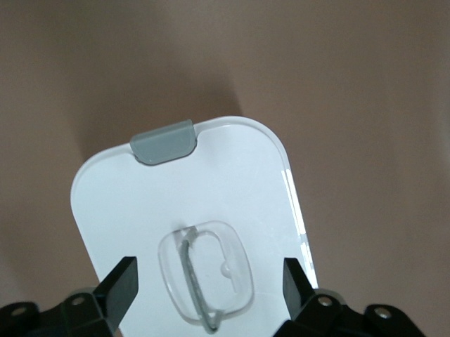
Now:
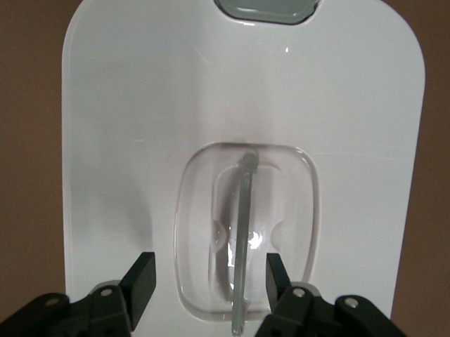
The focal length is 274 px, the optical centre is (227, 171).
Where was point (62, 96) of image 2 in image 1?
[82, 235]
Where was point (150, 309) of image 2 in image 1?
[169, 325]
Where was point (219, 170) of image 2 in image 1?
[177, 245]
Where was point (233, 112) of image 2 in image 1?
[172, 213]
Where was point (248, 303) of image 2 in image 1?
[223, 310]
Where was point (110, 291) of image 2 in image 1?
on the gripper
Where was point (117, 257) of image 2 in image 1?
[141, 304]
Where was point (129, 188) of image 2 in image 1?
hidden
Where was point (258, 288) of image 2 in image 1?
[226, 299]
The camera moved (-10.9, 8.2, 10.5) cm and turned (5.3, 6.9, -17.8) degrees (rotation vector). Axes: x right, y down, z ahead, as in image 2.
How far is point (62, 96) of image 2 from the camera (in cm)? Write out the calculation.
In image 1: (82, 235)
Lens distortion: small
With the camera's turn undone = (82, 235) rotated by (-5.3, -6.9, 17.8) degrees = (15, 210)
Disparity in y = 210 - 96 = 114 px
Pixels from centre = 210 - 171 = 39 px
Depth = (focal length · move down - pixels from centre · move ahead) / disparity = (274 · 8.2 - 39 · 10.5) / 114 = (2246.8 - 409.5) / 114 = 1837.3 / 114 = 16.1 cm
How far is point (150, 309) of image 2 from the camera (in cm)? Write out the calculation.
In image 1: (169, 325)
Lens distortion: small
With the camera's turn undone = (169, 325) rotated by (-5.3, -6.9, 17.8) degrees = (76, 334)
Disparity in x = 76 - 150 = -74 px
Pixels from centre = 76 - 227 = -151 px
Depth = (focal length · move right - pixels from centre · move ahead) / disparity = (274 · (-10.9) - (-151) · 10.5) / (-74) = (-2986.6 - (-1585.5)) / (-74) = -1401.1 / (-74) = 18.9 cm
